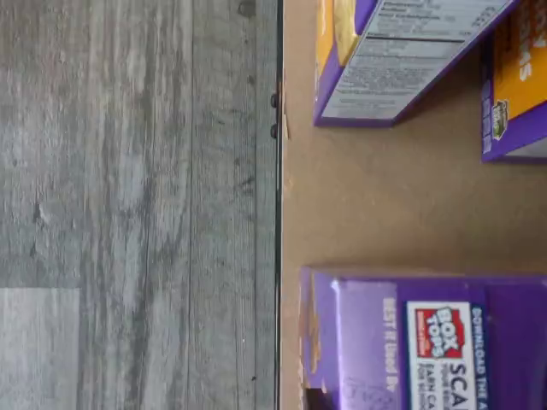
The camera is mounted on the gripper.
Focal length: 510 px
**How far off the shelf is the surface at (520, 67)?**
4.9cm

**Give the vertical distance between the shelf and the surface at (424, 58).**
11.0cm

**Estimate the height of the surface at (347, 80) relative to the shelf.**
8.3cm

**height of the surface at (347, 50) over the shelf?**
11.3cm

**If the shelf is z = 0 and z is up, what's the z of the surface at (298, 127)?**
0.0cm

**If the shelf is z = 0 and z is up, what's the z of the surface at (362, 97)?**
5.9cm

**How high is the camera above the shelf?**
30.8cm

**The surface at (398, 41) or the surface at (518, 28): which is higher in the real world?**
The surface at (398, 41)

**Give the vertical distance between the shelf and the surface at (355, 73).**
9.2cm

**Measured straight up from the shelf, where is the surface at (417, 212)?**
0.0cm

